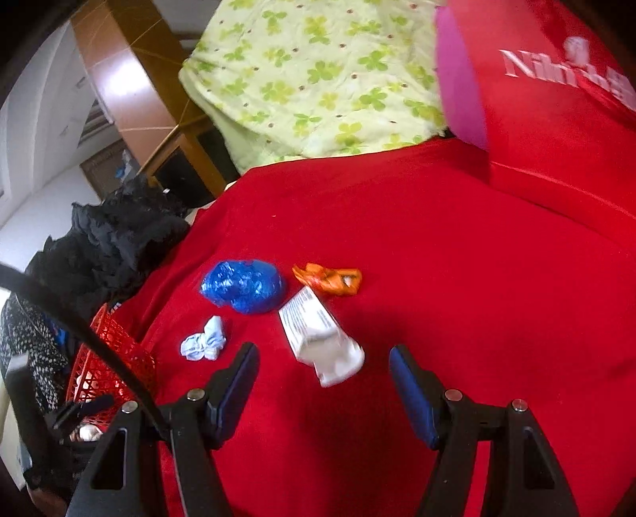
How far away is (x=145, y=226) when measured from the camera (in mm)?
593

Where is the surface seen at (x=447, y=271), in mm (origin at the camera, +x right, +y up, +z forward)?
(122, 8, 216)

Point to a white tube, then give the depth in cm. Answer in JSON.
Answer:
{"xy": [320, 342], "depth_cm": 18.3}

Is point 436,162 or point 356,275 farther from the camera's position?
point 436,162

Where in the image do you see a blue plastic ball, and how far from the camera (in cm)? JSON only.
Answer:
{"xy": [242, 284], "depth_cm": 26.9}

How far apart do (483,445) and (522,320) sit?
0.102 m

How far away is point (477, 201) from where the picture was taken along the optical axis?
25.8cm

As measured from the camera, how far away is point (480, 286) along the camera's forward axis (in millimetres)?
187

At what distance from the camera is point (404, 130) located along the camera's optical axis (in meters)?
0.616

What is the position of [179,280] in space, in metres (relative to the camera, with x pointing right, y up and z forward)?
(-0.370, -0.001, 0.558)

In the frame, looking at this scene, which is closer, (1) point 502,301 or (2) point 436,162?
(1) point 502,301

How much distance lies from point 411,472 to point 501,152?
338 mm

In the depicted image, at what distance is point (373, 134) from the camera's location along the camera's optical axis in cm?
65.1

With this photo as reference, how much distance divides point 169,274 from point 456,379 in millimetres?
670

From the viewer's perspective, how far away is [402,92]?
0.593m

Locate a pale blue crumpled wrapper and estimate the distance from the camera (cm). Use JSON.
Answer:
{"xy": [203, 342], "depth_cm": 30.9}

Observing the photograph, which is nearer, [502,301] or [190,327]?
[502,301]

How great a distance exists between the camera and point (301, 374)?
0.216 m

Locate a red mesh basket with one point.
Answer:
(135, 358)

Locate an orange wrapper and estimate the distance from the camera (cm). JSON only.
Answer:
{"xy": [330, 278], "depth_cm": 25.0}

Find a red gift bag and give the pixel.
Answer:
(556, 99)

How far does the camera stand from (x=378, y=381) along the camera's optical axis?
177mm

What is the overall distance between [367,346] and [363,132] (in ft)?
2.279
